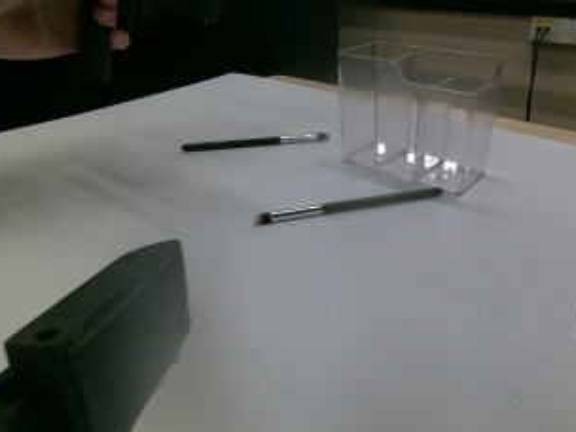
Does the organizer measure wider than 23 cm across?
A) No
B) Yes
A) No
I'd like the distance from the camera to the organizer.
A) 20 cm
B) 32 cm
B) 32 cm
